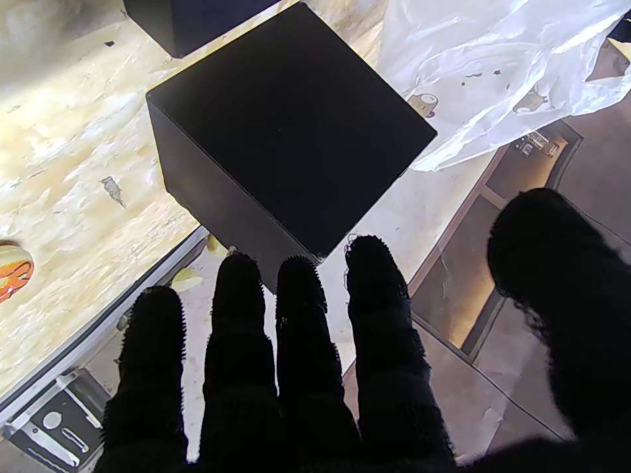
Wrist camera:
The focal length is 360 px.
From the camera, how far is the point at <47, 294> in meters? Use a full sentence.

The depth of the point at <47, 294> is 0.322 metres.

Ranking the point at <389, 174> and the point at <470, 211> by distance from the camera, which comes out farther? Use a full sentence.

Depth comparison of the point at <389, 174> and the point at <470, 211>: the farther is the point at <470, 211>.

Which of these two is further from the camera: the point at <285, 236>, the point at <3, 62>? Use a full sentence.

Between the point at <285, 236> and the point at <3, 62>, the object deeper in the scene is the point at <285, 236>.

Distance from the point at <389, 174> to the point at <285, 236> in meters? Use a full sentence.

The actual distance between the point at <285, 236> and the point at <389, 174> is close to 0.085 metres.

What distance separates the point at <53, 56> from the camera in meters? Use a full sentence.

Measured from the camera, the point at <53, 56> is 0.153 metres away.

